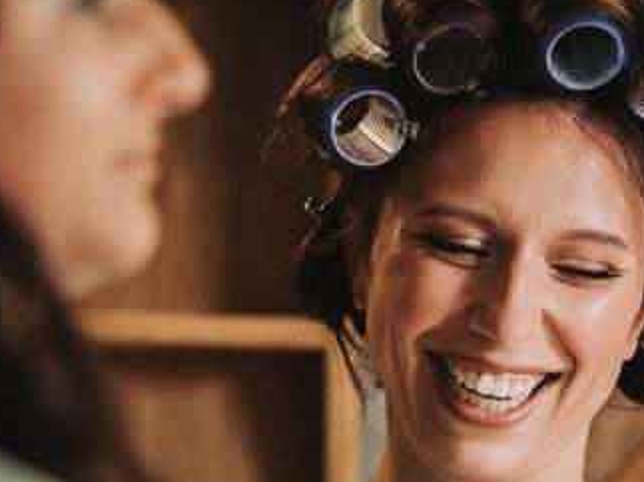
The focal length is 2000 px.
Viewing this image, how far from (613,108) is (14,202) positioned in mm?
959

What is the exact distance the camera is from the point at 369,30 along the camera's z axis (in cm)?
177

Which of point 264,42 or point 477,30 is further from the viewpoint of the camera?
point 264,42

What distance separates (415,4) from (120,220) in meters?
0.88

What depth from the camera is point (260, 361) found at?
8.99 ft

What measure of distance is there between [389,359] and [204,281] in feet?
3.63

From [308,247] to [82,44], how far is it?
1.09 metres

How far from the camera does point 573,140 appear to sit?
1660mm

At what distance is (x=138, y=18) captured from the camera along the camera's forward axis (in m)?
0.83

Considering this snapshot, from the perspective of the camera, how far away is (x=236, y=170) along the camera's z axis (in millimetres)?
2769

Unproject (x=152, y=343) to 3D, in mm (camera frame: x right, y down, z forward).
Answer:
(-224, 136, 2657)

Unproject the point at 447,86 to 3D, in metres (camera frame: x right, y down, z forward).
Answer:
(0.11, -0.13, 1.68)

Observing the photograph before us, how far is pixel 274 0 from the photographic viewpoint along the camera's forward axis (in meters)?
2.71

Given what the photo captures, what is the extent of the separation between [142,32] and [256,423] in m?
1.95

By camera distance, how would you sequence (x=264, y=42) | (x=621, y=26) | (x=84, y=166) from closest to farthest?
(x=84, y=166) → (x=621, y=26) → (x=264, y=42)

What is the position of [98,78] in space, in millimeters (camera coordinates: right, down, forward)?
(-91, -66, 813)

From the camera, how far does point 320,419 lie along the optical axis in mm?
2729

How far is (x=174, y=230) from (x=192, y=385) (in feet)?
0.71

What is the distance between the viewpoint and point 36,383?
81cm

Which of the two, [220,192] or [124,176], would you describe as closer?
[124,176]

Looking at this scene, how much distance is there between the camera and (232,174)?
2771mm

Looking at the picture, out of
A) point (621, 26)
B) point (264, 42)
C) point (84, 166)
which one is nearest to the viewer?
point (84, 166)

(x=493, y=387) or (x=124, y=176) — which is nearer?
(x=124, y=176)
